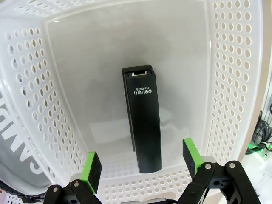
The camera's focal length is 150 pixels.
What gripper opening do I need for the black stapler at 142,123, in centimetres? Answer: 3.0
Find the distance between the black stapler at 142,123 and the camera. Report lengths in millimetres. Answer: 149
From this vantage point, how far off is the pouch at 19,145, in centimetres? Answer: 14.8
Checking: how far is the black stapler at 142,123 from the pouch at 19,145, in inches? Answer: 6.1
